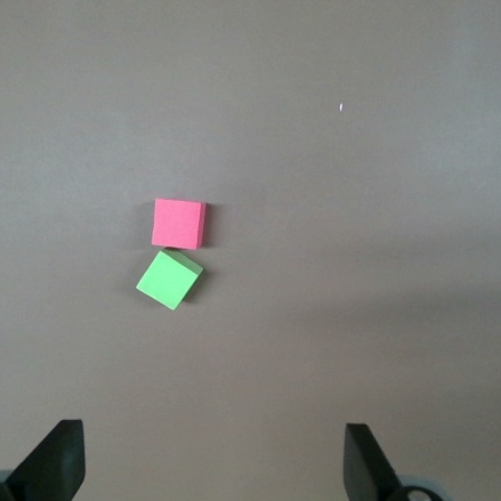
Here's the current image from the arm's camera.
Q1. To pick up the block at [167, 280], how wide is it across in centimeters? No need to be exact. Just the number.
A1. 6

